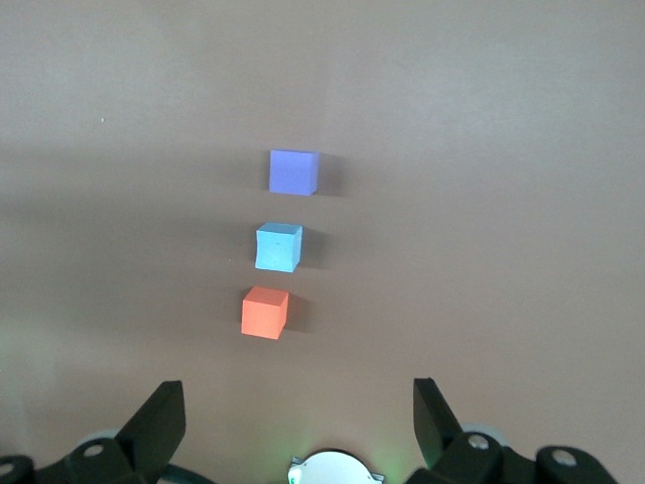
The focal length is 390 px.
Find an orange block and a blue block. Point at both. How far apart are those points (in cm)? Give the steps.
Orange block: pixel (265, 305), depth ≈ 62.3 cm
Blue block: pixel (294, 168), depth ≈ 55.5 cm
Difference across the image ≈ 21.1 cm
Depth difference = 62.3 − 55.5 = 6.8 cm
Distance = √(difference across the image² + depth difference²) = √(21.1² + 6.8²) = 22.2 cm
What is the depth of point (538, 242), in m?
0.585
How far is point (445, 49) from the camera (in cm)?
53.4
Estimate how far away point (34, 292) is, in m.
0.770
